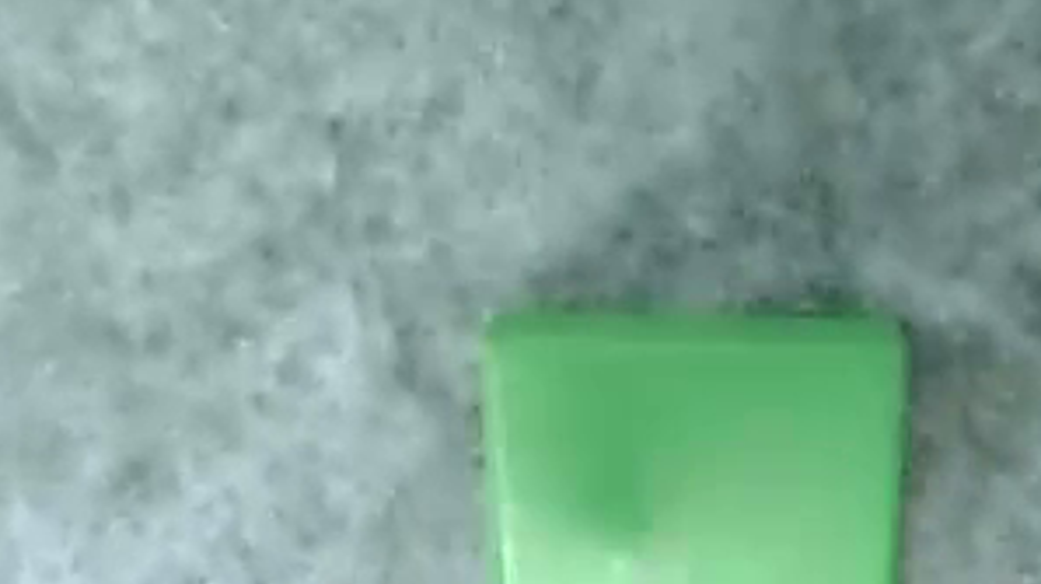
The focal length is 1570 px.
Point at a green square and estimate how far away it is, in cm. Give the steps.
Position in the image: (689, 505)
Edges: (487, 512), (903, 512)
Span in pixels = 903 − 487 = 416 px
Physical span ≈ 3.6 cm
Depth = focal length × physical span ÷ span in pixels = 1570 × 3.6 ÷ 416 = 13.6 cm
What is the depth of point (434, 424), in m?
0.143
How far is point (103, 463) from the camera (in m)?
0.145
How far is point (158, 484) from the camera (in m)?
0.145
